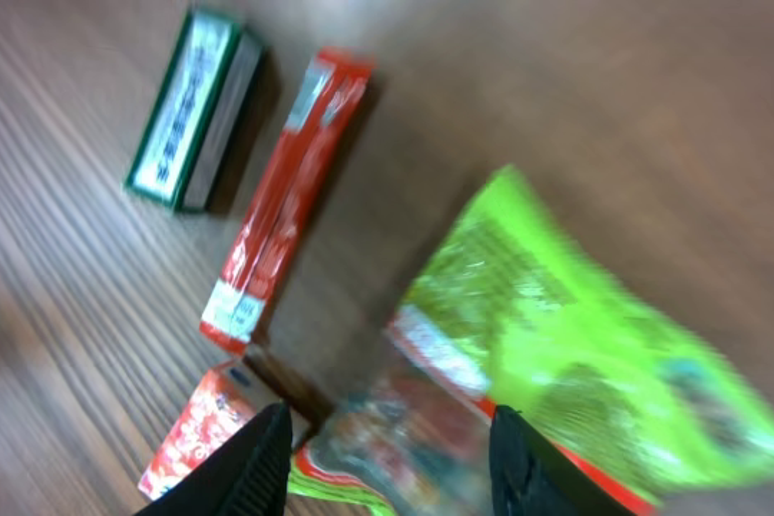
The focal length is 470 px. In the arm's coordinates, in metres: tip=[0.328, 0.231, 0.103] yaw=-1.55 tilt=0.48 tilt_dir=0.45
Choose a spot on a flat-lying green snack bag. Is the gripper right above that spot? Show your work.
Flat-lying green snack bag: pixel (519, 323)
Going straight down, the gripper lands at: (441, 343)
Error right in the picture ≈ 0.032 m
Error up in the picture ≈ 0.008 m
Picture right, in the arm's axes = (cos(yaw), sin(yaw)) = (cos(-1.55), sin(-1.55)) = (0.021, -1.000)
Picture up, in the arm's axes = (-sin(yaw), cos(yaw)) = (1.000, 0.021)
Move = error right × picture right + error up × picture up = 0.032 × (0.021, -1.000) + 0.008 × (1.000, 0.021) = (0.009, -0.032) m
Goal = tip + move = (0.328, 0.231) + (0.009, -0.032) = (0.337, 0.199) m
Length of the move = √(0.009² + (-0.032)²) = 0.033 m
Lined up (within 0.02 m)? 0.033 ≥ 0.02, so no
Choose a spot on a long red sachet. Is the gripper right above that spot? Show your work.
Long red sachet: pixel (334, 83)
Going straight down, the gripper lands at: (441, 343)
Error right in the picture ≈ -0.052 m
Error up in the picture ≈ 0.116 m
Picture right, in the arm's axes = (cos(yaw), sin(yaw)) = (cos(-1.55), sin(-1.55)) = (0.021, -1.000)
Picture up, in the arm's axes = (-sin(yaw), cos(yaw)) = (1.000, 0.021)
Move = error right × picture right + error up × picture up = -0.052 × (0.021, -1.000) + 0.116 × (1.000, 0.021) = (0.115, 0.054) m
Goal = tip + move = (0.328, 0.231) + (0.115, 0.054) = (0.443, 0.285) m
Length of the move = √(0.115² + 0.054²) = 0.127 m
Lined up (within 0.02 m)? 0.127 ≥ 0.02, so no
